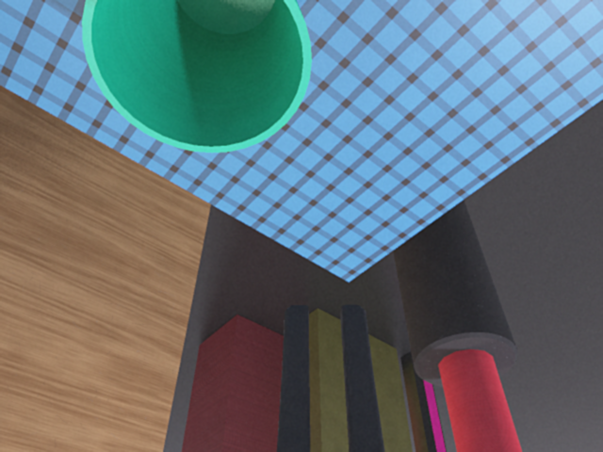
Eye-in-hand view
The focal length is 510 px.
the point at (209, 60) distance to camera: 0.243 meters.
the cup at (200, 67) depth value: 0.238 meters.
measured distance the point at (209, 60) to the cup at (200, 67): 0.008 meters.
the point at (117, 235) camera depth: 0.672 meters.
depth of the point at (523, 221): 1.410 meters.
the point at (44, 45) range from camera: 0.268 meters.
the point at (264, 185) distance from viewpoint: 0.334 meters.
